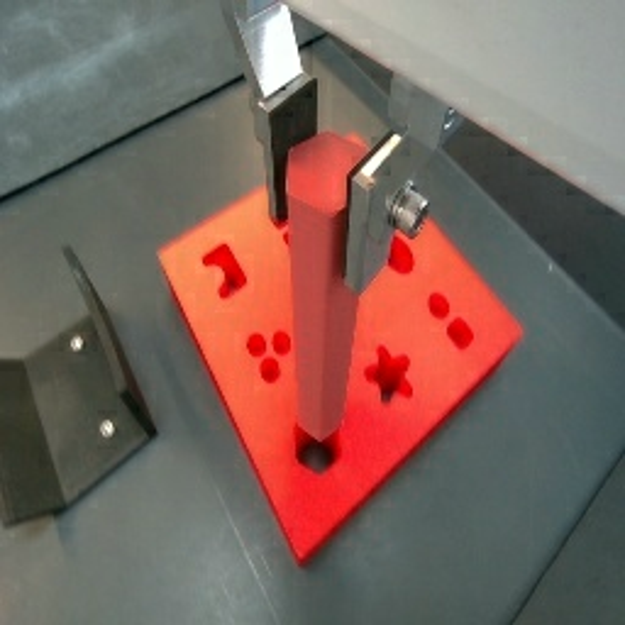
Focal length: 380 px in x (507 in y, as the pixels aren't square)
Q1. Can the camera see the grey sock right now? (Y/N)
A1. N.

Q2. Give me the depth of the spot at (491, 240).
A2. Around 420 millimetres.

Q3. Tell me the distance from the viewpoint to the star. Write can't see it for anything that's not in the picture.
A3. Around 318 millimetres.

